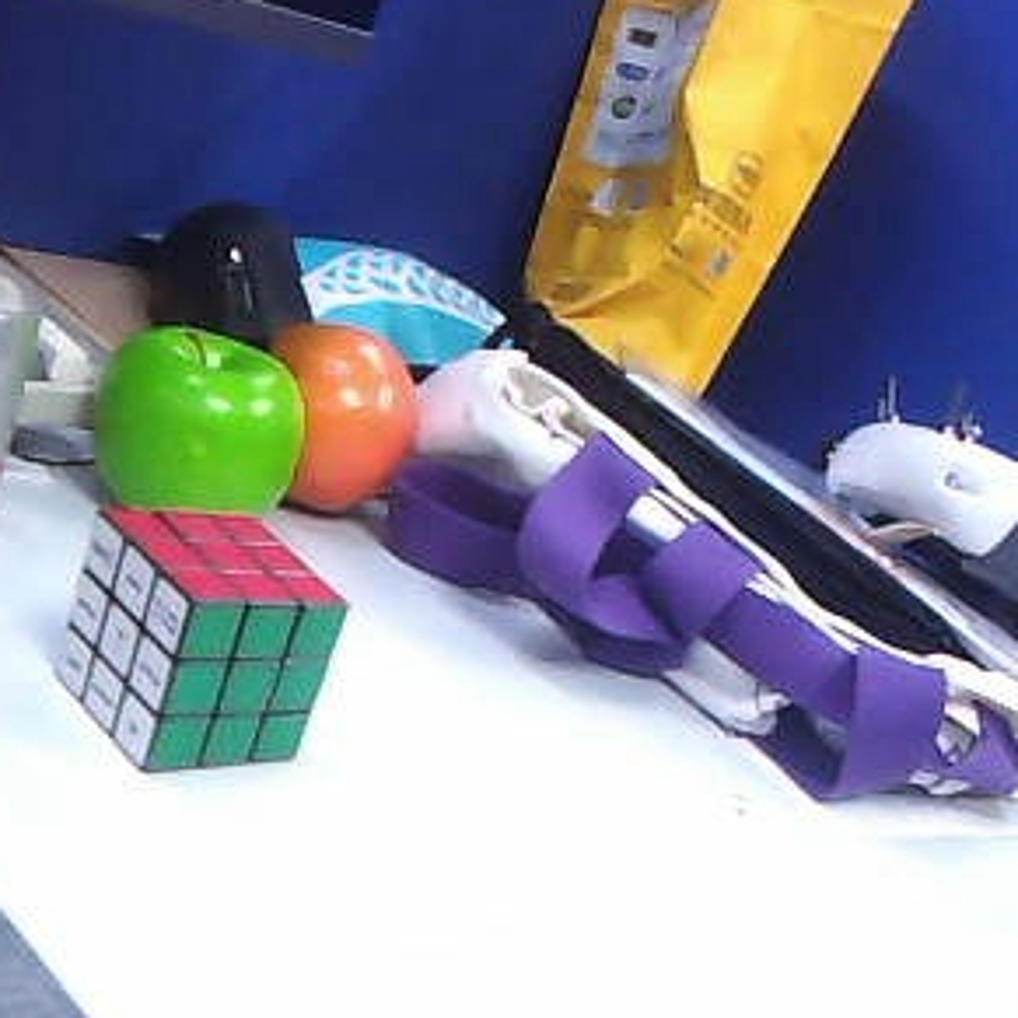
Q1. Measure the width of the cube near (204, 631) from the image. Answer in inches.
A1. ~3.1in

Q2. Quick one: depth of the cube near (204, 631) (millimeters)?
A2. ~447mm

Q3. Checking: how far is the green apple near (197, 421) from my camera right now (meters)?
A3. ~0.587m

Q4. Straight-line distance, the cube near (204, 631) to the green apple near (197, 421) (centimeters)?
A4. ~16.6cm

